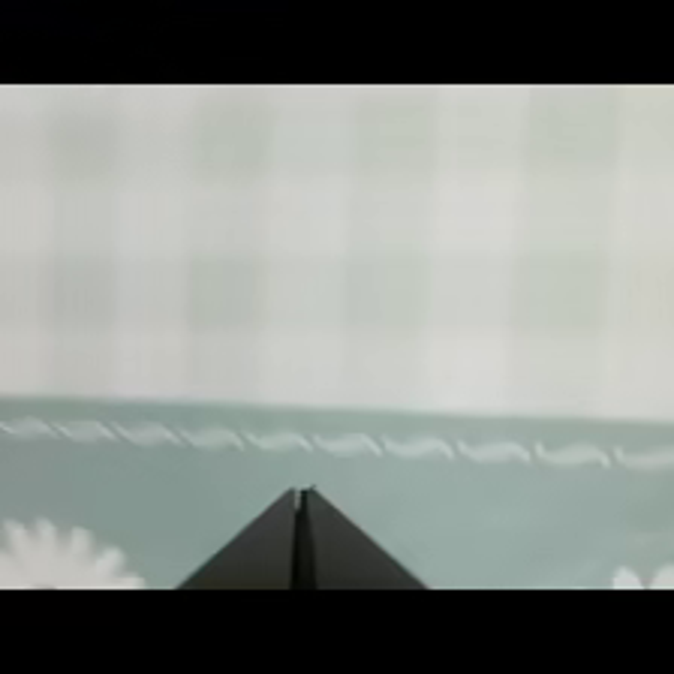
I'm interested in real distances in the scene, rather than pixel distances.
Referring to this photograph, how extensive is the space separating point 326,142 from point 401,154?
0.04 meters

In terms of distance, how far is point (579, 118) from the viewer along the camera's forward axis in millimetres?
332

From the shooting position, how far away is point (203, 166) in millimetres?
371

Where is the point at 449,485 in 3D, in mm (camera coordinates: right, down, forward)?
(81, 57, 354)

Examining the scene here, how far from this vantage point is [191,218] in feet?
1.24

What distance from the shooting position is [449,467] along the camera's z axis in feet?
1.16

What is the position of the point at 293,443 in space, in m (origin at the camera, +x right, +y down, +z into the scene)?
(0.000, 0.037, 0.370)

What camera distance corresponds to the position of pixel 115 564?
0.40 m

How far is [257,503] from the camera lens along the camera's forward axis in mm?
380

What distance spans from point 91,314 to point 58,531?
0.13 m

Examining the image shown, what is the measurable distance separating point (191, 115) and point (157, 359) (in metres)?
0.13

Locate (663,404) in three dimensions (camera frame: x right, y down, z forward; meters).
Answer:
(0.176, 0.014, 0.329)

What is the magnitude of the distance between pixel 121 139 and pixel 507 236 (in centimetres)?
21.2

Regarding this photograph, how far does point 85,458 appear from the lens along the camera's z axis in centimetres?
39.7

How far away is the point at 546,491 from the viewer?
1.131 ft

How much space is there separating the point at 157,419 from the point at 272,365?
73 mm

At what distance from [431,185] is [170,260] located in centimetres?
14.5

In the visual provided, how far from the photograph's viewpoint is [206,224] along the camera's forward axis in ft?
1.23
